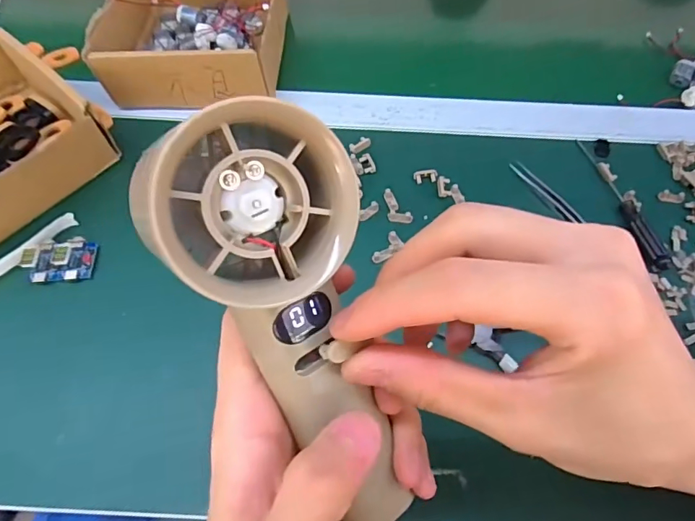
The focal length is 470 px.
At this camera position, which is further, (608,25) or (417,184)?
(608,25)

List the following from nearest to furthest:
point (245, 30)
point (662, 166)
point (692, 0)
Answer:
point (662, 166) < point (245, 30) < point (692, 0)

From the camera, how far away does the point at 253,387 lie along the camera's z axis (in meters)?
0.166

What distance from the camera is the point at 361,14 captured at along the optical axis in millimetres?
1425

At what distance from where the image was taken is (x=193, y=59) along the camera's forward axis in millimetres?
397

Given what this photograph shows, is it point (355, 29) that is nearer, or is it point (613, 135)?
point (613, 135)

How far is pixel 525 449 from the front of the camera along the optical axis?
147 mm

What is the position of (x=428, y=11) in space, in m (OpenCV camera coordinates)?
(0.249, -0.749, 1.374)

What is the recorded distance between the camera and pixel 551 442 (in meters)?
0.144

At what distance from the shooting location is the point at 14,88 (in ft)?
1.482

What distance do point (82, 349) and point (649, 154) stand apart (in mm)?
516

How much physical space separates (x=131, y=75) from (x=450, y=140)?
0.894ft

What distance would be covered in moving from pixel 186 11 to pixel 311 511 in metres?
0.456

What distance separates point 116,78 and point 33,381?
252mm

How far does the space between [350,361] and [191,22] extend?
0.416 meters

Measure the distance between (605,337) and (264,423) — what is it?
0.110 m

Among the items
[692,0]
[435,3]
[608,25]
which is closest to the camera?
[692,0]

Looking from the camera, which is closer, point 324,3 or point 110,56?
point 110,56

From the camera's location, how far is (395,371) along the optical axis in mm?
152

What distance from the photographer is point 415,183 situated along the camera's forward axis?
1.252 feet

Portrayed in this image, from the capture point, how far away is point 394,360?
0.153 meters

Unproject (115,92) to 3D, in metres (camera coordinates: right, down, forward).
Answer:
(-0.193, -0.144, 0.420)

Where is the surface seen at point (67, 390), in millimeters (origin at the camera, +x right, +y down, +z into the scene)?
(-229, 107, 428)
